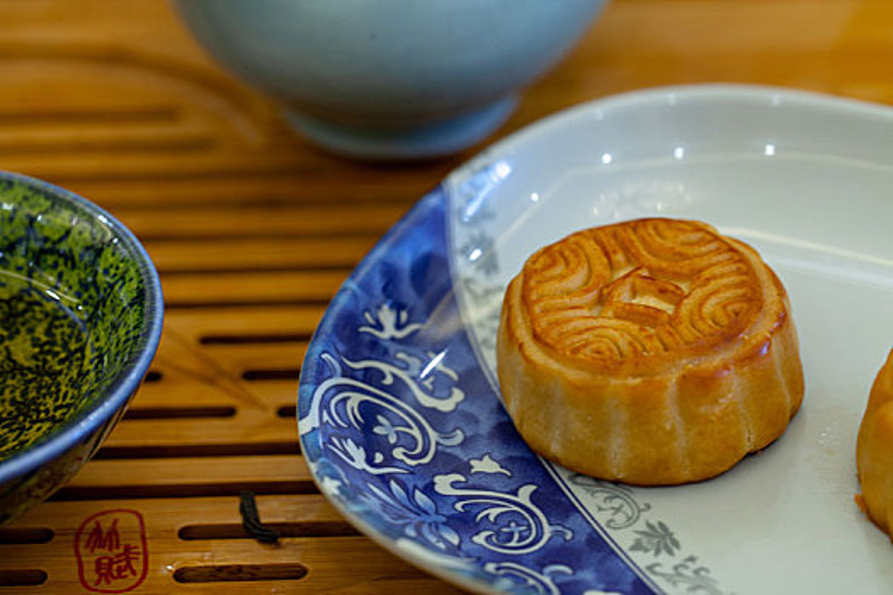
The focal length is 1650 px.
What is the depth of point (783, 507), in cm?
31.6
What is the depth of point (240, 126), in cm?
45.1
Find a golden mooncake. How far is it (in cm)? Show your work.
Position in the image: (647, 352)
Opposite edges: (497, 345), (800, 362)
Apparent size = √((800 − 497)² + (362 − 345)²) = 303 px
Actual size ≈ 5.9 cm
Distance = focal length × actual size ÷ apparent size = 1650 × 5.9 ÷ 303 = 32.1 cm
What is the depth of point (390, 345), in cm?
35.1
